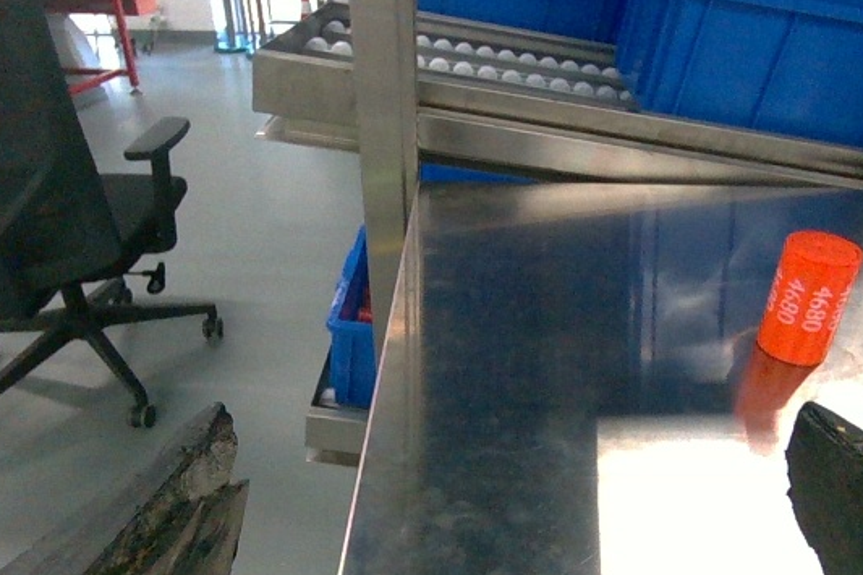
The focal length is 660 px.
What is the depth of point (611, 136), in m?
0.778
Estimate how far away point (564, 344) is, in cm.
47.4
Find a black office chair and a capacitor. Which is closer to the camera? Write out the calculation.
Black office chair: at (41, 204), depth ≈ 130.5 cm
Capacitor: at (810, 295), depth ≈ 43.1 cm
Depths: 43.1 < 130.5
Answer: capacitor
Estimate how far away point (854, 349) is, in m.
0.474
